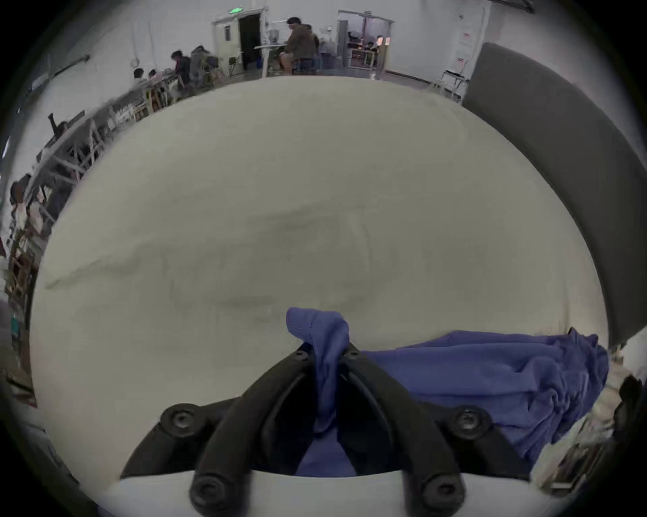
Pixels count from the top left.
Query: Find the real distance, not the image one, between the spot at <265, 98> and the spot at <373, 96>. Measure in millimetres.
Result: ~319 millimetres
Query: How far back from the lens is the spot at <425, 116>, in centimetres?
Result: Somewhere near 39.1 centimetres.
